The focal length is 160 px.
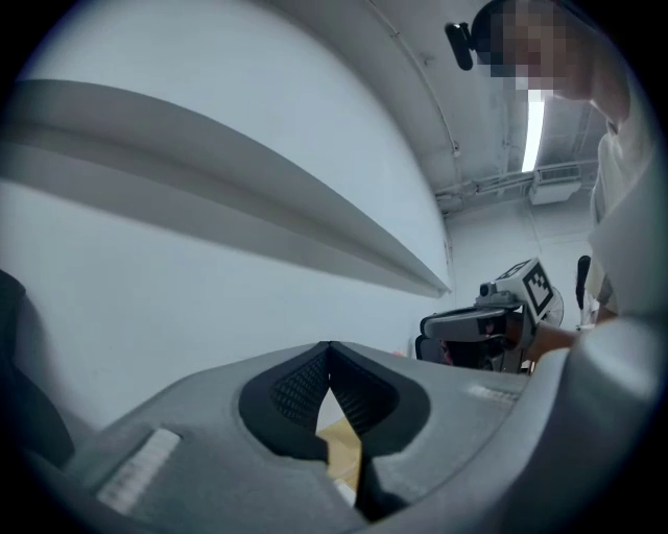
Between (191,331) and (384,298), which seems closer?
(191,331)

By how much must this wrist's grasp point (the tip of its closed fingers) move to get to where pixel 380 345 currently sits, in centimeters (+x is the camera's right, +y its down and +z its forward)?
(22.7, 35.0, 60.9)

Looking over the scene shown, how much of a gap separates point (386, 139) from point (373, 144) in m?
0.363

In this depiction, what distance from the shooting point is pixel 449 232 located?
2.792 m

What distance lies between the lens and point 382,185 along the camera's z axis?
0.584 m

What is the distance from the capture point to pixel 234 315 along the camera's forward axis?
316 mm

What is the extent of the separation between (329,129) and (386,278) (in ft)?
2.418

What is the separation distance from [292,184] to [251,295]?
284 millimetres

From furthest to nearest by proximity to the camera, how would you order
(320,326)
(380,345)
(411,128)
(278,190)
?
(411,128)
(380,345)
(320,326)
(278,190)

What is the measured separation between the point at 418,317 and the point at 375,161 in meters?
1.184

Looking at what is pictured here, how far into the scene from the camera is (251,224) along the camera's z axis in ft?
1.218

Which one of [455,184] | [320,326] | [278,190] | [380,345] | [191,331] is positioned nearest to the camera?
[191,331]

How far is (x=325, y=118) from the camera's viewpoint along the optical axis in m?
0.381

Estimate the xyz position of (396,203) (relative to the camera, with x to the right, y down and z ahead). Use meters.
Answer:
(0.286, -0.280, 0.663)

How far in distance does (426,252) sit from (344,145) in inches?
33.64

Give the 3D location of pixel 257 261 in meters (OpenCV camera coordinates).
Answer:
(-0.191, -0.010, 0.373)

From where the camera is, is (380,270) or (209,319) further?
(380,270)

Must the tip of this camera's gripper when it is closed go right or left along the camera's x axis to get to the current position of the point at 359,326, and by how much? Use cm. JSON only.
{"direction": "right", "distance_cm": 10.1}

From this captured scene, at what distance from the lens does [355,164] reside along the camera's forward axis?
1.481 feet

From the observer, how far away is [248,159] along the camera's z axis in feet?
0.851

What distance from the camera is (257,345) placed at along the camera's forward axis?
340 millimetres

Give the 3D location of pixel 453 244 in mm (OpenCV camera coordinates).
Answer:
(2404, -412, 2696)

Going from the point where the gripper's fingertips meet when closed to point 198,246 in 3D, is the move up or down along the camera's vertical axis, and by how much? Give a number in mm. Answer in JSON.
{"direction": "up", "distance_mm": 94}

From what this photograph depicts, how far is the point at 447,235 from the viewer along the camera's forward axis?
275.0cm

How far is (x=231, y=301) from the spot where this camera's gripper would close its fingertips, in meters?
0.318

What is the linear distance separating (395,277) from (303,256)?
0.663 m

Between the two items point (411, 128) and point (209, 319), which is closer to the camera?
point (209, 319)
